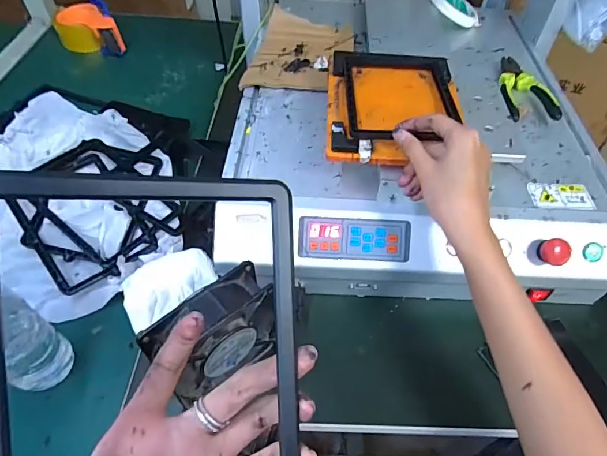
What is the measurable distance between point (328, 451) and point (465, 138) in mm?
901

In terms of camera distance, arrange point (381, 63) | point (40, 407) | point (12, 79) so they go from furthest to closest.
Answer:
point (12, 79)
point (381, 63)
point (40, 407)

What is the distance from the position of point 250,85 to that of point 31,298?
0.378m

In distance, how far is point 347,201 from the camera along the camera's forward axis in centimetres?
44.6

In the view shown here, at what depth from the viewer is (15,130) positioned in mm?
557

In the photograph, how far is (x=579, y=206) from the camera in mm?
437

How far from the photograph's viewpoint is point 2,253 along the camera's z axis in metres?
0.503

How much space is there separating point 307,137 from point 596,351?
0.421 meters

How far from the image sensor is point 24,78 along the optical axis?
81.5 centimetres

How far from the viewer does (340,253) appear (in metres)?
0.431

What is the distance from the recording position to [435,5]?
691 millimetres

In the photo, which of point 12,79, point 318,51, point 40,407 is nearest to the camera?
point 40,407

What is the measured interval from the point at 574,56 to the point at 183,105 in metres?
1.392

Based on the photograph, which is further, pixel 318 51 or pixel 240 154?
pixel 318 51

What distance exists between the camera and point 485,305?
1.077 feet

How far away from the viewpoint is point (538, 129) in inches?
20.67

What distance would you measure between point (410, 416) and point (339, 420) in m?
0.071

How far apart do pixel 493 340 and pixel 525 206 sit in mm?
178

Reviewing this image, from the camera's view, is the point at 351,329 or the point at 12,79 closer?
the point at 351,329

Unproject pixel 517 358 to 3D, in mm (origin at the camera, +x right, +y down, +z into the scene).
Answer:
(169, 103, 306)

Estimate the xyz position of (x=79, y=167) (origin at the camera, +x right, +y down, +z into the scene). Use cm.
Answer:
(-28.5, -7.7, 55.8)

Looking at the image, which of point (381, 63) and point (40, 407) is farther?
point (381, 63)

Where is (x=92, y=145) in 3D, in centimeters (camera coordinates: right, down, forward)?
(-27.8, -10.8, 57.9)
